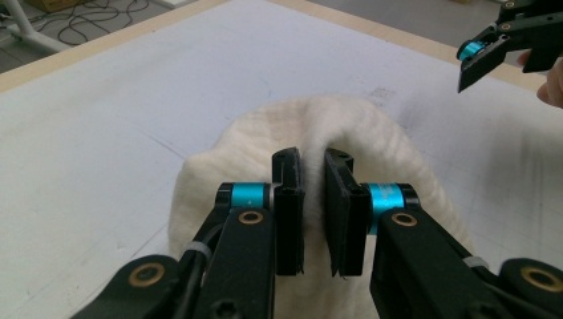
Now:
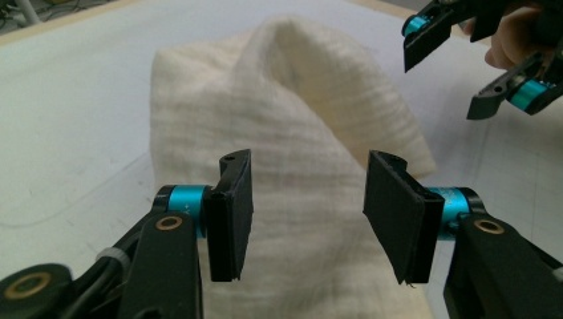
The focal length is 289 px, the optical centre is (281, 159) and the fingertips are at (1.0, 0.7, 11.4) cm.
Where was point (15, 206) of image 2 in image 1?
[9, 314]
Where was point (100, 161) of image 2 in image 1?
[105, 246]
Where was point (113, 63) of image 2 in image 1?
[116, 114]
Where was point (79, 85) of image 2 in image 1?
[79, 144]
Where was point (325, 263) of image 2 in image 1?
out of view
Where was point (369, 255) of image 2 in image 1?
out of view
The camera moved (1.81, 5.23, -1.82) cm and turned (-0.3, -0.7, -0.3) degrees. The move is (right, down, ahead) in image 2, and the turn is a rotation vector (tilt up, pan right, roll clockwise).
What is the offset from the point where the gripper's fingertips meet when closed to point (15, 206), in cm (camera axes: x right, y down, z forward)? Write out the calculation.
Match in image 1: (9, 314)
Lens distortion: small
Without the rotation = (9, 314) rotated by (0.3, 0.7, 0.3) degrees = (16, 309)
Shift in y = 309 − 206 = 103 px
Pixels from centre = 309 − 159 = 150 px
Depth = (focal length × move down − pixels from centre × move ahead) / shift = (289 × 5.23 − 150 × (-1.82)) / 103 = (1511.47 − (-273)) / 103 = 1784.47 / 103 = 17.3 cm
Right of the camera ≈ -16.1 cm
Down from the camera ≈ 2.8 cm
Offset = (right, down, depth) − fingertips = (-16.1, 2.8, 17.3) − (1.0, 0.7, 11.4) = (-17.1, 2.1, 5.9) cm
Is that point where the fingertips would close? no
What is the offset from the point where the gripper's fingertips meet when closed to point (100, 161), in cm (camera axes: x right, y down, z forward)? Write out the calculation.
Match in image 1: (105, 246)
Lens distortion: small
Without the rotation = (105, 246) rotated by (0.3, 0.7, 0.3) degrees = (110, 243)
Shift in y = 243 − 161 = 82 px
Pixels from centre = 243 − 159 = 84 px
Depth = (focal length × move down − pixels from centre × move ahead) / shift = (289 × 5.23 − 84 × (-1.82)) / 82 = (1511.47 − (-152.88)) / 82 = 1664.35 / 82 = 20.3 cm
Right of the camera ≈ -12.9 cm
Down from the camera ≈ 0.1 cm
Offset = (right, down, depth) − fingertips = (-12.9, 0.1, 20.3) − (1.0, 0.7, 11.4) = (-13.9, -0.6, 8.9) cm
Is that point where the fingertips would close? no
